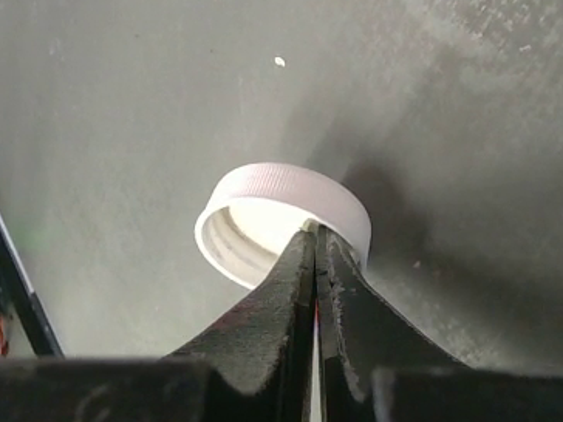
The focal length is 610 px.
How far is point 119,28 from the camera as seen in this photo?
0.224m

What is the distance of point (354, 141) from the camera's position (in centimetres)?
14.3

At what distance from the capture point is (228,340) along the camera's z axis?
8.5 cm

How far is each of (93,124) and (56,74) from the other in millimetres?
40

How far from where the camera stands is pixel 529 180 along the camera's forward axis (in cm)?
10.9

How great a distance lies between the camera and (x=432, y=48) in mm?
118

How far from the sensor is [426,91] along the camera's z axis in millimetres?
122

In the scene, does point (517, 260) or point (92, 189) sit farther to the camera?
point (92, 189)

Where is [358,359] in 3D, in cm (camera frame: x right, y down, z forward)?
(1.0, 1.8, 7.7)

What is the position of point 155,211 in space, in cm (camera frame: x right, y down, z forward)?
(-4.8, 0.0, 23.6)

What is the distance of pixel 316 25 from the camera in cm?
14.2

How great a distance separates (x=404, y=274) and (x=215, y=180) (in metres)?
0.078

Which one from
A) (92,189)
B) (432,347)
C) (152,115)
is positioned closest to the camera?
(432,347)

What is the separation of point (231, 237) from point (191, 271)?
0.215ft

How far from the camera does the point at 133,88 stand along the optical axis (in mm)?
227

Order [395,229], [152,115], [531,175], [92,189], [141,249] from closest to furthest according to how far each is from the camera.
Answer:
1. [531,175]
2. [395,229]
3. [152,115]
4. [141,249]
5. [92,189]

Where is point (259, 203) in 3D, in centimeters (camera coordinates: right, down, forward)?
(-0.5, -0.2, 14.2)

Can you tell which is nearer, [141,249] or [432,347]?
[432,347]

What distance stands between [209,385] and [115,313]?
10.90 inches

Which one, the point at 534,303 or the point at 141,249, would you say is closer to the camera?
the point at 534,303

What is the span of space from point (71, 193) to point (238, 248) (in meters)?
0.170

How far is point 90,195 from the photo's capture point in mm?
287
